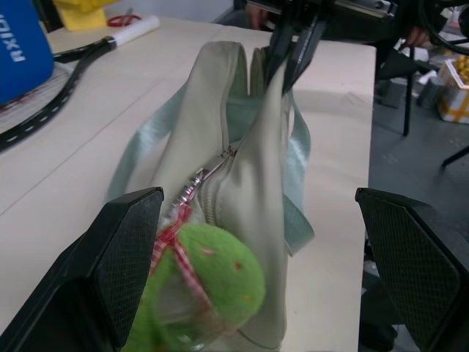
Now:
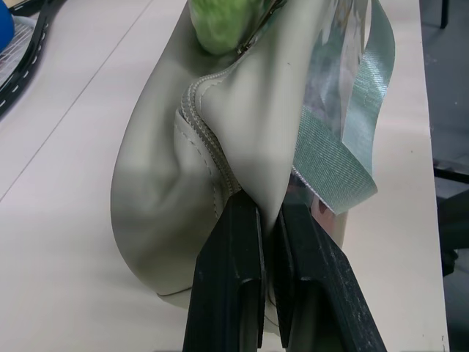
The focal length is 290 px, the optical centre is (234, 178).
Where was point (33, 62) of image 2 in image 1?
[63, 101]
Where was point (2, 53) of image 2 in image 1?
[37, 88]
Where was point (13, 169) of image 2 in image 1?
[27, 182]
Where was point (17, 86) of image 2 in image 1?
[46, 116]
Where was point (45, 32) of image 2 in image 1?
[77, 79]
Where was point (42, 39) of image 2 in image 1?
[74, 84]
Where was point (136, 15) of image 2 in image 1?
[155, 82]
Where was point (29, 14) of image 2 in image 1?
[65, 61]
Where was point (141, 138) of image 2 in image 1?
[167, 174]
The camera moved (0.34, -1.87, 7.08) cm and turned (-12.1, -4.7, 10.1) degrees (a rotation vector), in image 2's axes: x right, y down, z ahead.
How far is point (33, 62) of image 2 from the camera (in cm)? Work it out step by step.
Match in image 1: (63, 101)
Lens distortion: small
Without the rotation = (63, 101) rotated by (12.1, 4.7, -10.1) degrees = (67, 67)
Shift in x = 67 - 33 = 34 px
Pixels from centre = 67 - 234 = -167 px
Depth = (focal length * move right - pixels from centre * move ahead) / shift = (290 * 0.34 - (-167) * 7.08) / 34 = (98.6 - (-1182.36)) / 34 = 1280.96 / 34 = 37.7 cm
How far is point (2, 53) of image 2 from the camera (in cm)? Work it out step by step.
Match in image 1: (37, 88)
Lens distortion: small
Without the rotation = (37, 88) rotated by (12.1, 4.7, -10.1) degrees = (38, 59)
Shift in x = 38 - 2 = 36 px
Pixels from centre = 38 - 234 = -196 px
Depth = (focal length * move right - pixels from centre * move ahead) / shift = (290 * 0.34 - (-196) * 7.08) / 36 = (98.6 - (-1387.68)) / 36 = 1486.28 / 36 = 41.3 cm
